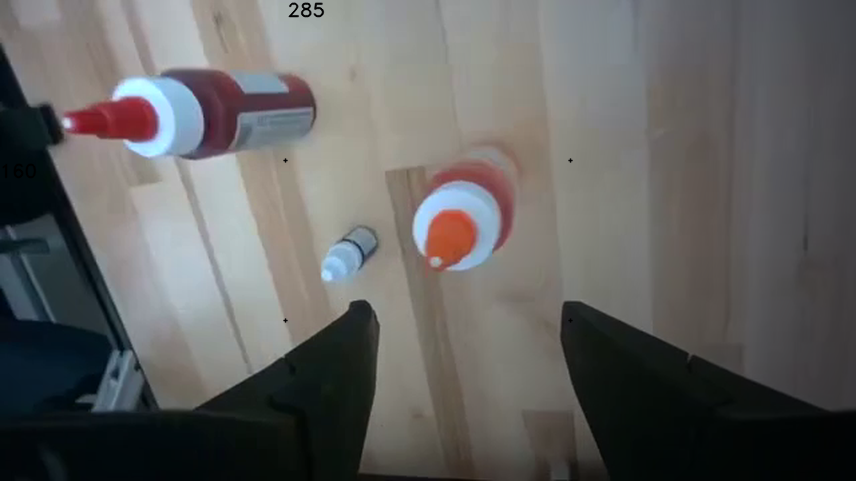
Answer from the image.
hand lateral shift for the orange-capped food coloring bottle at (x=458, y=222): Left by 0.2 cm
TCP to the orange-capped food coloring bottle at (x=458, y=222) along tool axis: 2.6 cm
